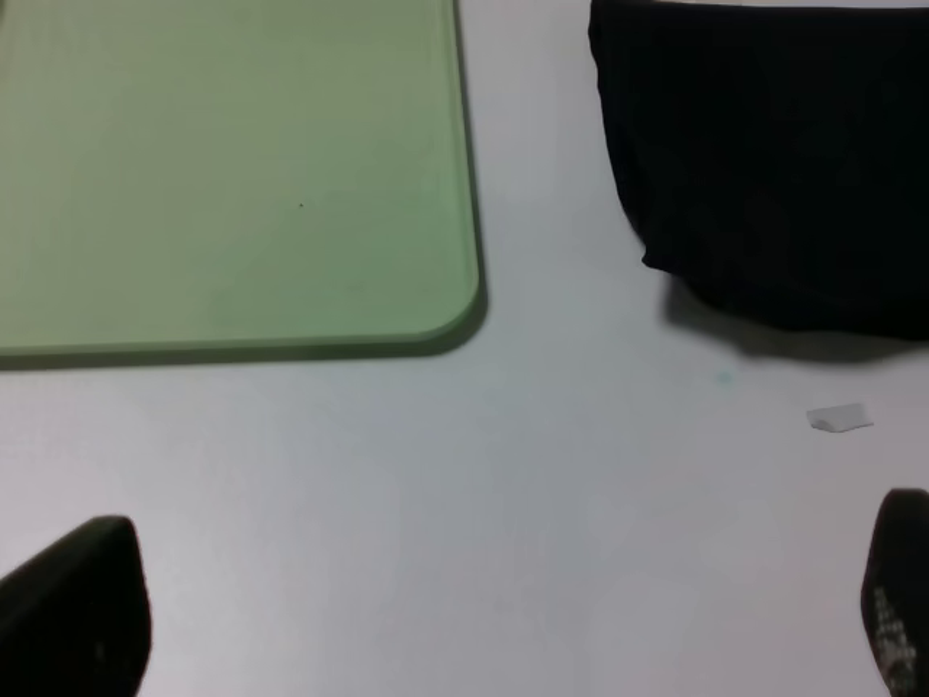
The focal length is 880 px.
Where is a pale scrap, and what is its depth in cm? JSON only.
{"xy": [838, 420], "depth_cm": 40.6}
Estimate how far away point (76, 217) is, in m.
0.44
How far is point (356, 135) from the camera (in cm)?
47.8
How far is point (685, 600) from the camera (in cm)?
36.1
